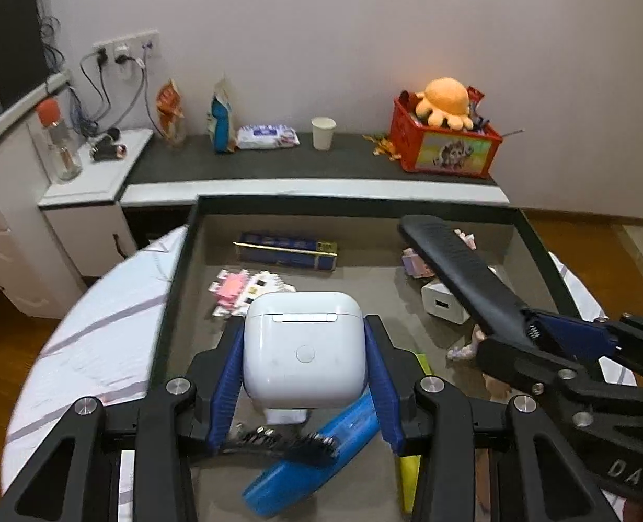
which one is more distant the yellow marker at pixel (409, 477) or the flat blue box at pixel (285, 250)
The flat blue box

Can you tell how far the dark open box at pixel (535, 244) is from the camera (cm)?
23.2 centimeters

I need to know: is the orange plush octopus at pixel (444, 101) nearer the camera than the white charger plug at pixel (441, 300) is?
No

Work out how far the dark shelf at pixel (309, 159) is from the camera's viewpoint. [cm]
92.2 centimeters

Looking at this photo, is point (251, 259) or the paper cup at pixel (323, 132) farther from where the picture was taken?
The paper cup at pixel (323, 132)

